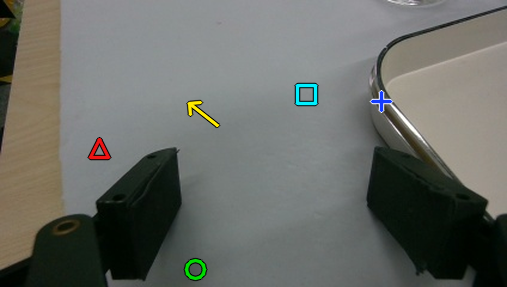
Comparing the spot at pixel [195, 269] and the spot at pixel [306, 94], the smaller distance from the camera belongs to the spot at pixel [195, 269].
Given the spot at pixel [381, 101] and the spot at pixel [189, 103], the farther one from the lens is the spot at pixel [189, 103].
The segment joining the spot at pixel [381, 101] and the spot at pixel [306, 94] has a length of 4 cm.
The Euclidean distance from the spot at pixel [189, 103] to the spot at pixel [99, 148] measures 5 cm.
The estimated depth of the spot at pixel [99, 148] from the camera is 13 cm.
